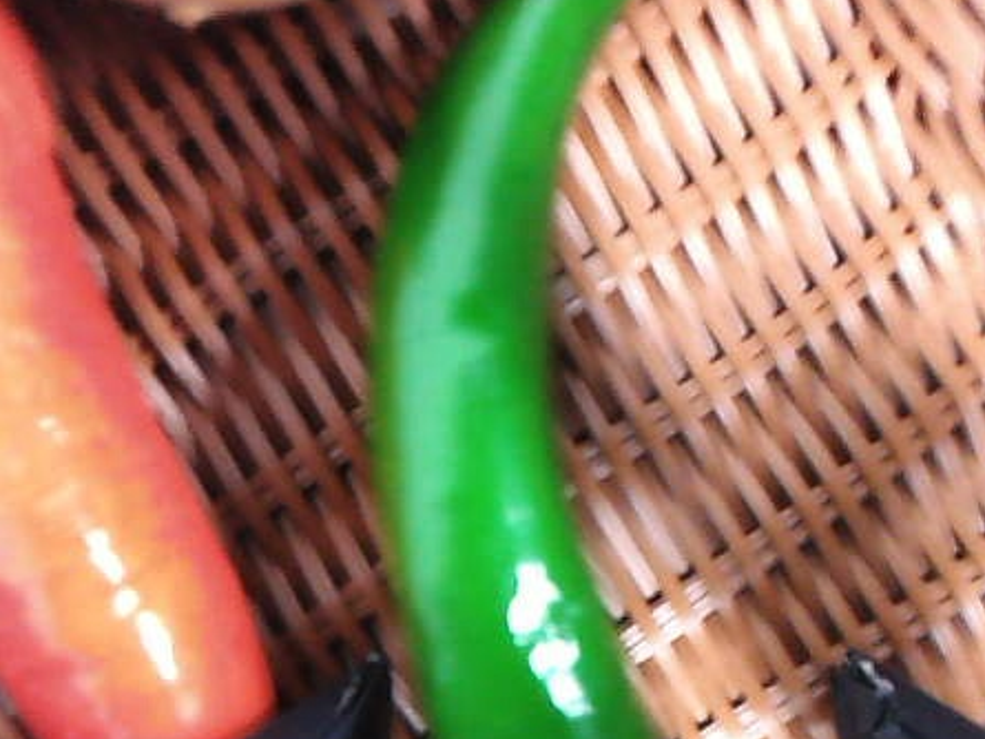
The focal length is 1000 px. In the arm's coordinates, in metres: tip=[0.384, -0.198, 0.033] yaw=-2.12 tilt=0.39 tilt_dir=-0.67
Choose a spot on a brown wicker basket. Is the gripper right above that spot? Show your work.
Brown wicker basket: at (932, 235)
Going straight down, the gripper lands at: (616, 688)
Offset right in the image: about 0.044 m
Offset up in the image: about 0.061 m
Image right, in the arm's axes = (cos(yaw), sin(yaw)) = (cos(-2.12), sin(-2.12)) = (-0.522, -0.853)
Image up, in the arm's axes = (-sin(yaw), cos(yaw)) = (0.853, -0.522)
Move = offset right * image right + offset up * image up = 0.044 * (-0.522, -0.853) + 0.061 * (0.853, -0.522) = (0.029, -0.069) m
New position = tip + move = (0.384, -0.198) + (0.029, -0.069) = (0.413, -0.267) m
Distance to move = sqrt(0.029^2 + (-0.069)^2) = 0.075 m
Lined up (within 0.02 m)? 0.075 >= 0.02, so no
